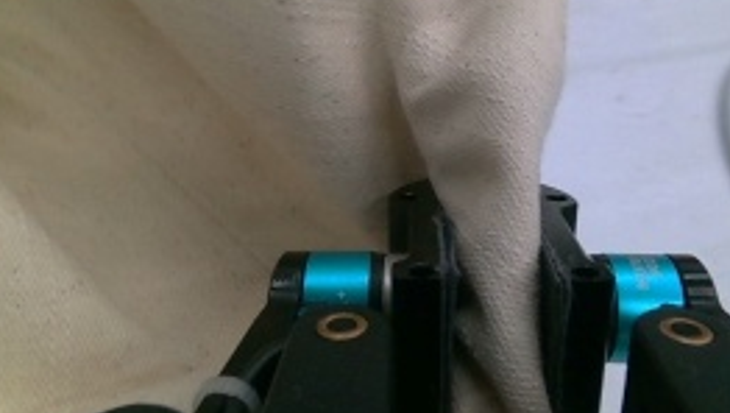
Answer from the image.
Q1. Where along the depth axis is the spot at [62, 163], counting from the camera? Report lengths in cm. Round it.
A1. The spot at [62, 163] sits about 16 cm away.

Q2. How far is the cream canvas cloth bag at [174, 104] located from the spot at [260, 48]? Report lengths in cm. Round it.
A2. Just about 5 cm.

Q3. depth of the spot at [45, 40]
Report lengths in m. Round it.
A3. Approximately 0.17 m.

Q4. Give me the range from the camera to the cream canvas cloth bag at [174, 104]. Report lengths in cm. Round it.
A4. Roughly 17 cm from the viewpoint.

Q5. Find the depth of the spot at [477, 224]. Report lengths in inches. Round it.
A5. Around 4 in.

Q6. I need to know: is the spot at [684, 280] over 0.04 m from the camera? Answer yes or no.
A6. Yes.

